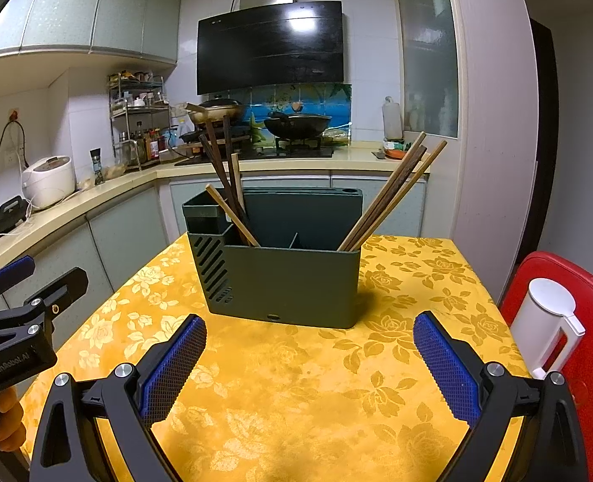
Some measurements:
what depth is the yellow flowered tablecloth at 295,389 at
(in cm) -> ~23.8 cm
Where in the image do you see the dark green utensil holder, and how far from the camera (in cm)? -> 287,280, 29.8 cm
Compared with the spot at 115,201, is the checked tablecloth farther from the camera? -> I can't find the checked tablecloth in this picture.
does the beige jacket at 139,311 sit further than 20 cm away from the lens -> I'd need a view that shows the beige jacket, and this one doesn't.
